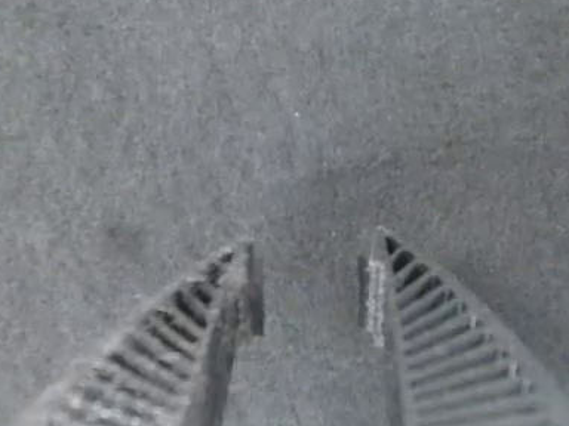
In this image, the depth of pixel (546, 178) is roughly 14.8 centimetres.
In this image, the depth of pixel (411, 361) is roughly 10.2 centimetres.
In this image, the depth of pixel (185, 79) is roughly 15.0 centimetres.
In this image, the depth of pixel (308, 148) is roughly 14.9 centimetres.
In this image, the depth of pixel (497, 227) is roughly 14.8 centimetres.
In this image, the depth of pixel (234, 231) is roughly 15.0 centimetres.
